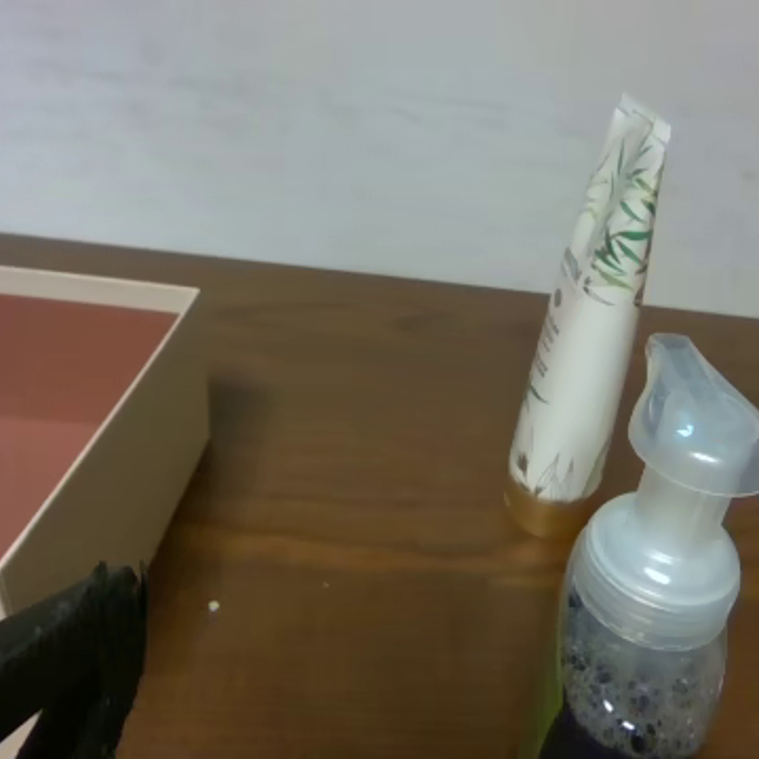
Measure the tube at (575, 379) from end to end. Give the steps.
True span ~ 20.8 cm
Endpoints: (537, 535), (644, 107)
Span in the image = sqrt((644 - 537)**2 + (535 - 107)**2) = 441 px
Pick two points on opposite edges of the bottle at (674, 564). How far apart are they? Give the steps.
True span ~ 4.1 cm
Endpoints: (579, 540), (738, 581)
Span in the image = sqrt((738 - 579)**2 + (581 - 540)**2) = 164 px
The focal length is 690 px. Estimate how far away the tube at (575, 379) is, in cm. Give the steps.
Depth = focal length * true span / span in the image = 690 * 20.8 / 441 = 32.5 cm
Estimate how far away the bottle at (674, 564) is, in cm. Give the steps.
Depth = focal length * true span / span in the image = 690 * 4.1 / 164 = 17.2 cm
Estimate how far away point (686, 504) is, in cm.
15.7
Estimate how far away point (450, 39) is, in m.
0.514
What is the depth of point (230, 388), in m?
0.429
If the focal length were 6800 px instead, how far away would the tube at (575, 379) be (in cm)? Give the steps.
Depth = focal length * true span / span in the image = 6800 * 20.8 / 441 = 320.7 cm
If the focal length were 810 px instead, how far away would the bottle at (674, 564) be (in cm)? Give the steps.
Depth = focal length * true span / span in the image = 810 * 4.1 / 164 = 20.2 cm
